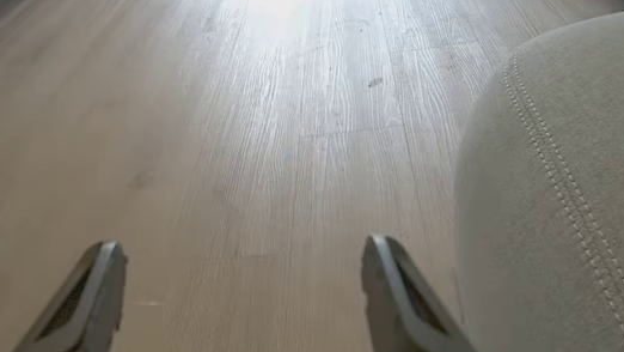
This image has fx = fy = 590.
depth reading for pixel (x=312, y=149) = 984 mm
farther item, pixel (x=264, y=29) vs pixel (x=501, y=150) = pixel (x=264, y=29)
distance pixel (x=312, y=149) to pixel (x=562, y=280) = 691 mm
pixel (x=314, y=109)–pixel (x=264, y=29) distance = 431 mm
range offset pixel (x=207, y=97) behind pixel (x=562, y=280) = 876 mm
pixel (x=314, y=109) range from camera = 1086 mm
viewer distance to pixel (x=314, y=158) = 960 mm
